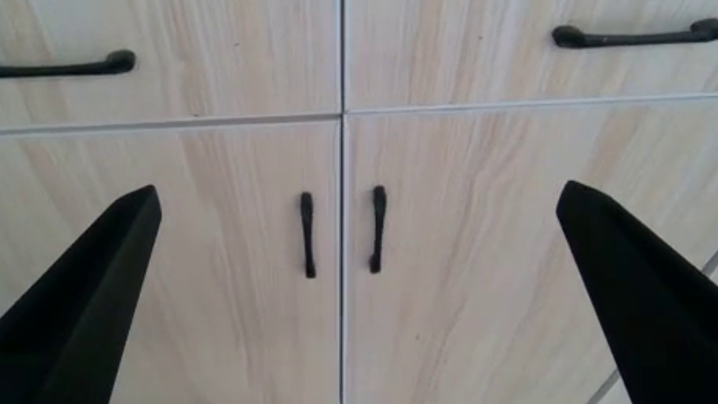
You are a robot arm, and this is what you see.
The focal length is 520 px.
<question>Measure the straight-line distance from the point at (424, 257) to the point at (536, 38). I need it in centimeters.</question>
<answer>The distance is about 26.7 centimeters.</answer>
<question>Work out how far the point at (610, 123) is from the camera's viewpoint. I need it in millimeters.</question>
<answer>Roughly 473 millimeters from the viewpoint.</answer>
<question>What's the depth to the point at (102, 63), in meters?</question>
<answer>The point at (102, 63) sits about 0.334 meters away.</answer>
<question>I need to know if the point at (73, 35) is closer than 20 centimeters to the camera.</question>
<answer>no</answer>
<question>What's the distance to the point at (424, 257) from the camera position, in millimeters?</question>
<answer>About 578 millimeters.</answer>
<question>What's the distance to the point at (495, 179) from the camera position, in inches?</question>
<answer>Roughly 19.7 inches.</answer>
